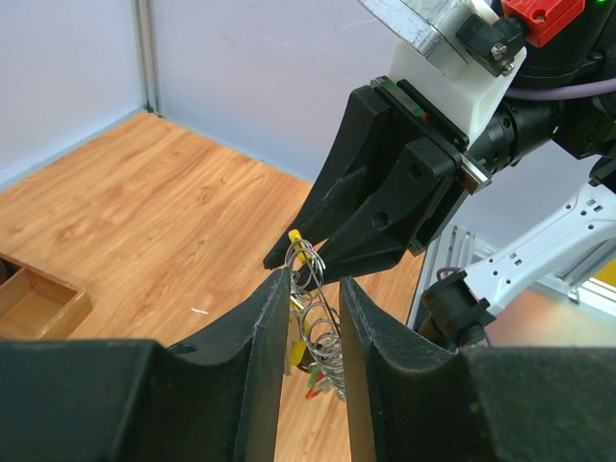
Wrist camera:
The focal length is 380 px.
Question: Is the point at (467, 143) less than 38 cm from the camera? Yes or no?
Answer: yes

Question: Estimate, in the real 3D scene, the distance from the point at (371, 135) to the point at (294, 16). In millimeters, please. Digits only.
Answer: 596

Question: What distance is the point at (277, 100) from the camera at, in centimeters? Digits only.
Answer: 79.0

